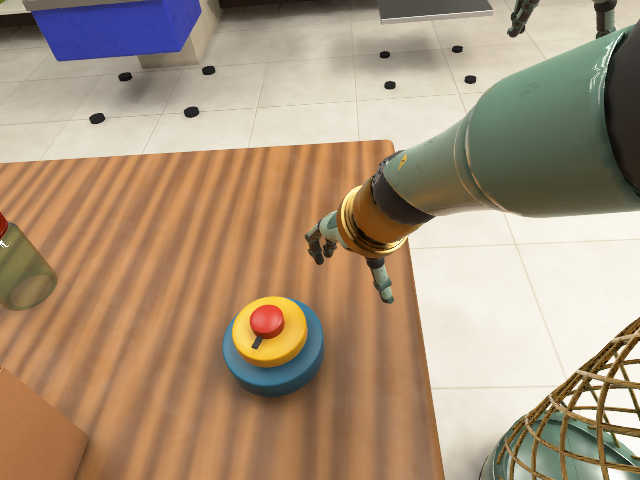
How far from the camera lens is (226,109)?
274.8 cm

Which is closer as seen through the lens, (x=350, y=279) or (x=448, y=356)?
(x=350, y=279)

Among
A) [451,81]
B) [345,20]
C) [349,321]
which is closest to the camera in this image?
[349,321]

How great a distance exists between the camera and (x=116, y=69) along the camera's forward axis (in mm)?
3285

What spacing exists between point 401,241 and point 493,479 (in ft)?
3.161

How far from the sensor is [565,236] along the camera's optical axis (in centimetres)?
181.3

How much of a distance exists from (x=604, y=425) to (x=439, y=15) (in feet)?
7.620

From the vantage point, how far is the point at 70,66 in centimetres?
339.5

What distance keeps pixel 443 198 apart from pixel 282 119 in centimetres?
248.5

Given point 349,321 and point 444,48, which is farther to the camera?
point 444,48

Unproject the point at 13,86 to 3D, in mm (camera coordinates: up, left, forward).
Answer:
(1105, 2206, 3242)

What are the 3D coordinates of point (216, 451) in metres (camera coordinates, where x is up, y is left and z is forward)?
(-0.247, 0.121, 0.525)

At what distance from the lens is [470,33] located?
3173mm

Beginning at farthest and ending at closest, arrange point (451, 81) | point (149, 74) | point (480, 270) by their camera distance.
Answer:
1. point (149, 74)
2. point (451, 81)
3. point (480, 270)

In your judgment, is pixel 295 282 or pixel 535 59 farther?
pixel 535 59

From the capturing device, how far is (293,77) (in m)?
2.956

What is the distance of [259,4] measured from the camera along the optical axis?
378.7cm

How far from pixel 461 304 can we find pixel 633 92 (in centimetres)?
159.5

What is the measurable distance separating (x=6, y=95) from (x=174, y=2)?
5.363ft

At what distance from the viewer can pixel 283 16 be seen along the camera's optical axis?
3.704 meters

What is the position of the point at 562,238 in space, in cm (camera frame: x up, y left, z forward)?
(0.6, -97.3, 180.8)

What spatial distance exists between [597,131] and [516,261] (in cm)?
175.3

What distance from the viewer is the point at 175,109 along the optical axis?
2.804 metres
